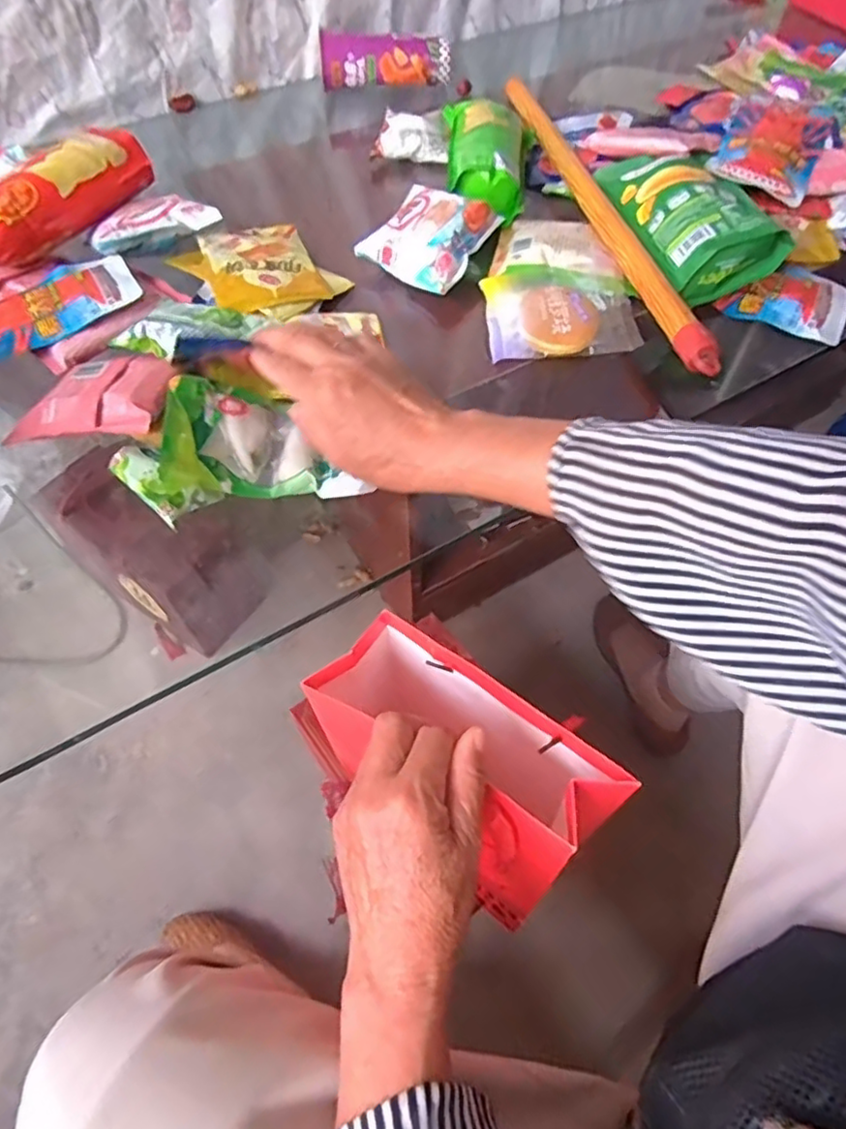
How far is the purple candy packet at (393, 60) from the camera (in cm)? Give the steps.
Edges: (320, 61), (450, 54)
Real size ≈ 17.2 cm
Size in pixels = √((450 − 320)² + (61 − 54)²) = 130 px
Focal length ≈ 630 px
Distance = focal length × real size ÷ size in pixels = 630 × 17.2 ÷ 130 = 83.4 cm
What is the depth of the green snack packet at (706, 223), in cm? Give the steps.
Edges: (633, 157), (731, 294)
Real size ≈ 16.0 cm
Size in pixels = √((731 − 633)² + (294 − 157)²) = 168 px
Distance = focal length × real size ÷ size in pixels = 630 × 16.0 ÷ 168 = 60.0 cm
